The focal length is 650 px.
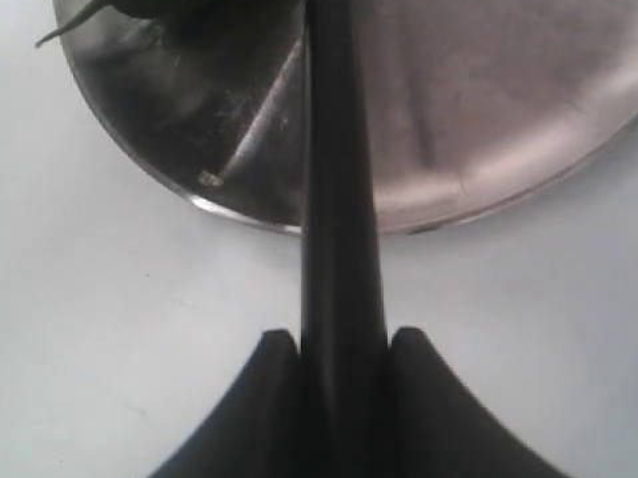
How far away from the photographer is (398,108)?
23.9cm

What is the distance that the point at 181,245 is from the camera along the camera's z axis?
0.256 meters

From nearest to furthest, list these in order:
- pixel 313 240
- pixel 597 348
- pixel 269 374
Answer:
pixel 269 374, pixel 313 240, pixel 597 348

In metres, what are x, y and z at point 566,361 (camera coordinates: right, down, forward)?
(0.080, 0.039, 0.212)

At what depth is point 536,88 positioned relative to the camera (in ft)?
0.743

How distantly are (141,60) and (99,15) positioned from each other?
2.9cm

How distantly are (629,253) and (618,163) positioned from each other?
3.1 centimetres

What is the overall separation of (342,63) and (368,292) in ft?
0.193

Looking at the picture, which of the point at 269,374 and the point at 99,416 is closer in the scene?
the point at 269,374

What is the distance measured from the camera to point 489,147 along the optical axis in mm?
227

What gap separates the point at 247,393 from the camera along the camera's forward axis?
0.308 ft

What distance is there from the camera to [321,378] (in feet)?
0.365

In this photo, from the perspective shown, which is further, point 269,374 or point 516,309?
point 516,309

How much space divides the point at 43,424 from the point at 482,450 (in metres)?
0.222

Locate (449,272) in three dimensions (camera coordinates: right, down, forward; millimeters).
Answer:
(45, 12, 227)

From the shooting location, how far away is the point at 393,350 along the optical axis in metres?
0.111

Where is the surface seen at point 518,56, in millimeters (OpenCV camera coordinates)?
(70, -64, 230)

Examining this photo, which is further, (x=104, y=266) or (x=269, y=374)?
(x=104, y=266)

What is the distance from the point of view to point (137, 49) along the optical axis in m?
0.272

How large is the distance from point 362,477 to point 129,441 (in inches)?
6.52

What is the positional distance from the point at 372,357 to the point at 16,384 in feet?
0.655

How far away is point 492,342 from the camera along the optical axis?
219mm

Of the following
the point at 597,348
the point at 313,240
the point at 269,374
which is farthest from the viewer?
the point at 597,348
